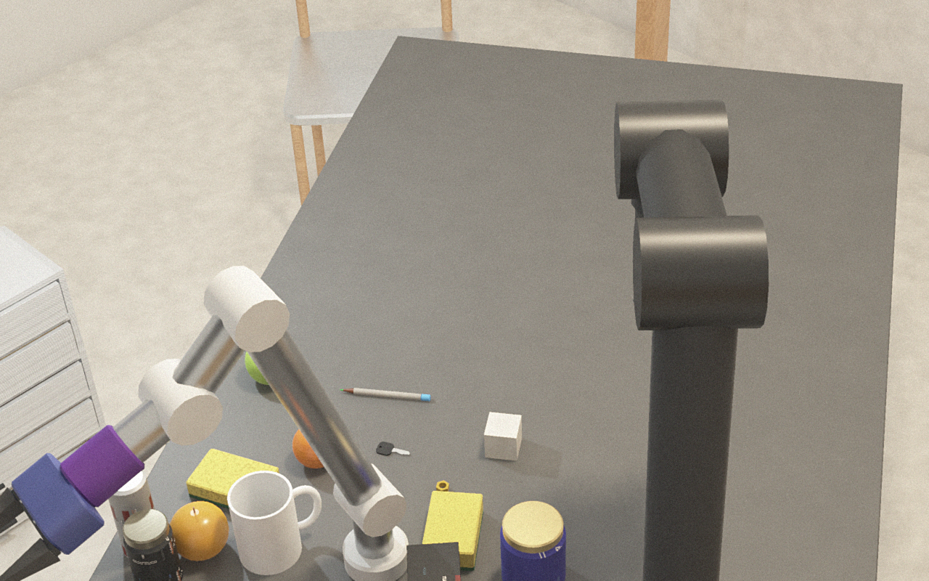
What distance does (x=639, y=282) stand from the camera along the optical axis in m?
1.380

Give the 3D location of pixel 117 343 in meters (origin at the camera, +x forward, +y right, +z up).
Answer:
(3.676, -0.869, -0.134)

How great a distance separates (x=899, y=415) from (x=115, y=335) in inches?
75.55

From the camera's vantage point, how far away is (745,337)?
2217mm

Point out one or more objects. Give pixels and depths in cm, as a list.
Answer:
- sponge [456, 523]: 190.7 cm
- jar [151, 547]: 181.6 cm

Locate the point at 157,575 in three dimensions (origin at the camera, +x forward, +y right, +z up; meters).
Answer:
(1.847, -0.386, -0.359)

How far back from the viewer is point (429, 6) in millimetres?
4949

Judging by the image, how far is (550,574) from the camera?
5.971 feet

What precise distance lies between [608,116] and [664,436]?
1308 mm

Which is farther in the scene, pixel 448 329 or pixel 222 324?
pixel 448 329

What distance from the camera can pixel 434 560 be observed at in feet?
5.913

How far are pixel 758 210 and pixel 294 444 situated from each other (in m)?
0.917

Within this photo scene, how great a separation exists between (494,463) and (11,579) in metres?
0.745

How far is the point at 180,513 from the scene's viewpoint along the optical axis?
1897 millimetres

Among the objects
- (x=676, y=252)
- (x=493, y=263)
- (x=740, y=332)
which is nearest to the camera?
(x=676, y=252)

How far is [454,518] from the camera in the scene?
75.39 inches

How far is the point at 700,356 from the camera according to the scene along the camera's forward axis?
1.411m

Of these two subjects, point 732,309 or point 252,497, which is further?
point 252,497
